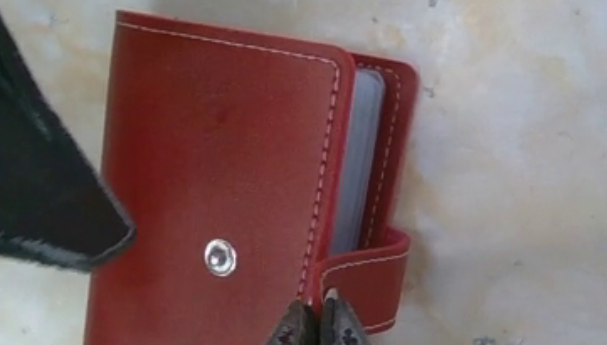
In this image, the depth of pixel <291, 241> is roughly 16.0 cm.
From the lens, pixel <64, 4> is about 21.2 cm away.
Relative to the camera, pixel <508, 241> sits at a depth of 18.1 cm.
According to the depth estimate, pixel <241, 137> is 16.4 cm from the camera.
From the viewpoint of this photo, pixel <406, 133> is 18.0 cm away.
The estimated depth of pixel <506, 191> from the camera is 17.9 cm.
